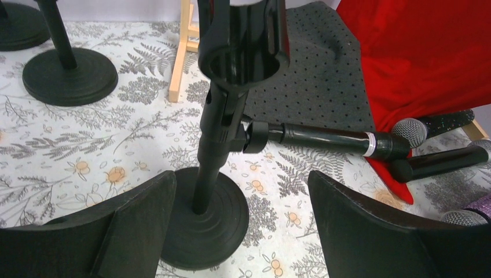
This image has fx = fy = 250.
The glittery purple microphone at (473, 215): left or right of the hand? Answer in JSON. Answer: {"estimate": "right"}
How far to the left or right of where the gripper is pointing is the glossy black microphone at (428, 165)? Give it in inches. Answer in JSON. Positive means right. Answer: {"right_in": 10.7}
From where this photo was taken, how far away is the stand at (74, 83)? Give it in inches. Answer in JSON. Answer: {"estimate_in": 12.7}
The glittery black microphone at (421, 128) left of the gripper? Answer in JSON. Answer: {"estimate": false}
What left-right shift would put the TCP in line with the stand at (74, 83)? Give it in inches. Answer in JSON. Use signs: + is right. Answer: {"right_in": -8.8}
